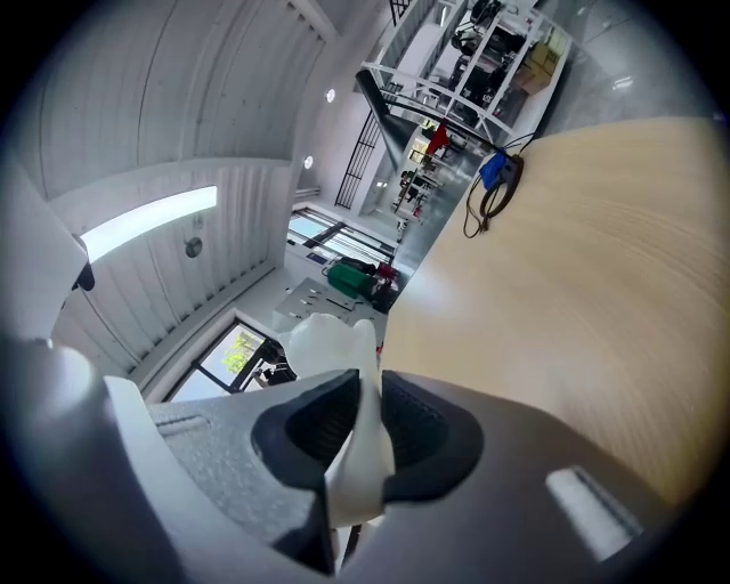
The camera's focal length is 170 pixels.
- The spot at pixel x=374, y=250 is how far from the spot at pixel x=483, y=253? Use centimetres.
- 496.0 cm
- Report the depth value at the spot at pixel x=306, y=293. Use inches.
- 95.1 in
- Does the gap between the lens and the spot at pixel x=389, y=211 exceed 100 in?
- Yep
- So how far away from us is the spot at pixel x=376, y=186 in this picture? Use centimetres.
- 527.1 cm
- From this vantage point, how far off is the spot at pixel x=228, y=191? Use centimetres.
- 154.2 cm
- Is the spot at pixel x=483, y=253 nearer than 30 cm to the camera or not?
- Nope
